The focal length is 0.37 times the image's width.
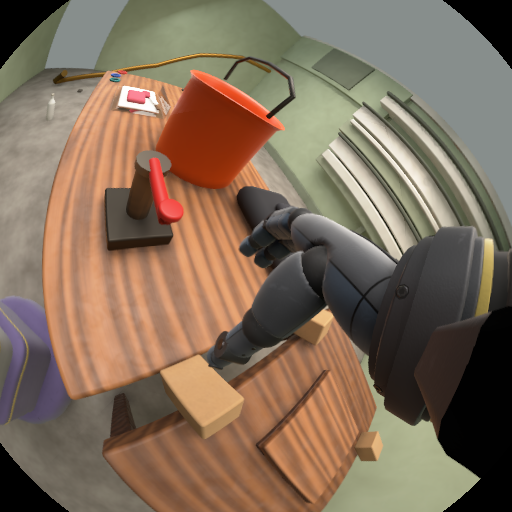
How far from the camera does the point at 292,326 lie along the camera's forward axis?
7.7 centimetres

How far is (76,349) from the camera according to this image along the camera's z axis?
18.7 centimetres

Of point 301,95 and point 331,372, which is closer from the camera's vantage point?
point 331,372

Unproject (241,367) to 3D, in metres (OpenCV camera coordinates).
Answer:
(-0.094, 0.726, 1.096)

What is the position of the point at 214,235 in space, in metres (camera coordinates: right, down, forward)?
(-0.117, -0.058, 0.527)

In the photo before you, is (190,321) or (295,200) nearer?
(190,321)

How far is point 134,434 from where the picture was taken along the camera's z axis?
18.7 cm

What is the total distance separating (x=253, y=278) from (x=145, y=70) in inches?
193.08

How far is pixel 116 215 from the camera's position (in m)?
0.32

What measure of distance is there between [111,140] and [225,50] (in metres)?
4.75

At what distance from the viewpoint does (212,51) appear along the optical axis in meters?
2.40

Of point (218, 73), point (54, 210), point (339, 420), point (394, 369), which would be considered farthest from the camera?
point (218, 73)

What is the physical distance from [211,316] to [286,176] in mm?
3645

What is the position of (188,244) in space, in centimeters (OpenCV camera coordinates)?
(-16.8, -2.9, 45.4)

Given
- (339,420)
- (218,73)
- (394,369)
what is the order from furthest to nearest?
(218,73), (339,420), (394,369)

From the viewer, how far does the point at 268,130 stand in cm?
47.5

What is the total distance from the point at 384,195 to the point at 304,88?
118.29 inches

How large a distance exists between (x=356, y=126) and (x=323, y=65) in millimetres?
2055

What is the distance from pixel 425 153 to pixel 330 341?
328.9cm

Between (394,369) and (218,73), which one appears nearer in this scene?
(394,369)

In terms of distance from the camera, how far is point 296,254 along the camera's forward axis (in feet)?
0.26

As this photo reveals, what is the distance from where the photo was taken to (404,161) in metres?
1.86

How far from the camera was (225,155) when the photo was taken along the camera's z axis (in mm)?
501
